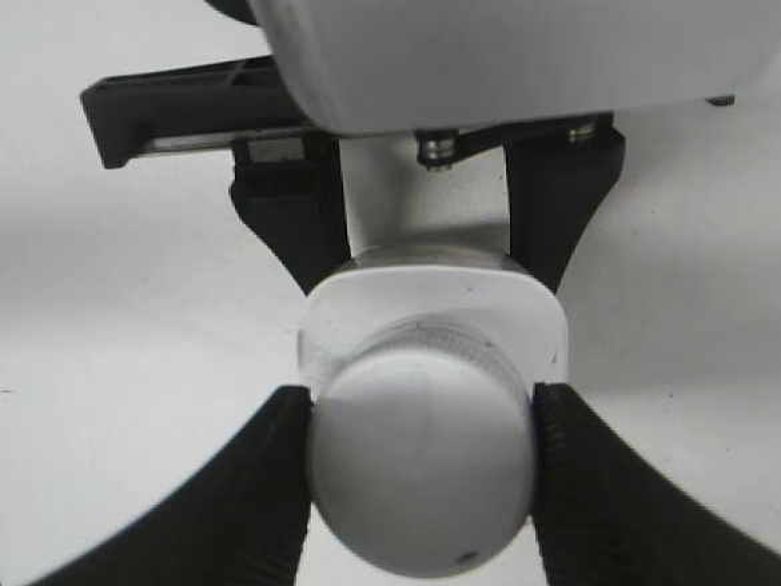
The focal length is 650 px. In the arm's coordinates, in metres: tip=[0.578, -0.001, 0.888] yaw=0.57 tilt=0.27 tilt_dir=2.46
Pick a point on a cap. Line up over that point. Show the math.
Cap: pixel (421, 495)
Where the gripper would land: (423, 433)
Error right in the picture: about 0.001 m
Error up in the picture: about 0.000 m
Picture right, in the arm's axes = (cos(yaw), sin(yaw)) = (cos(0.57), sin(0.57)) = (0.842, 0.540)
Picture up, in the arm's axes = (-sin(yaw), cos(yaw)) = (-0.540, 0.842)
Move = error right * picture right + error up * picture up = 0.001 * (0.842, 0.540) + 0.000 * (-0.540, 0.842) = (0.001, 0.001) m
Target = tip + move = (0.578, -0.001) + (0.001, 0.001) = (0.579, 0.000) m
Length of the move = sqrt(0.001^2 + 0.001^2) = 0.001 m
Already lined up (within 0.02 m)? 0.001 < 0.02, so yes
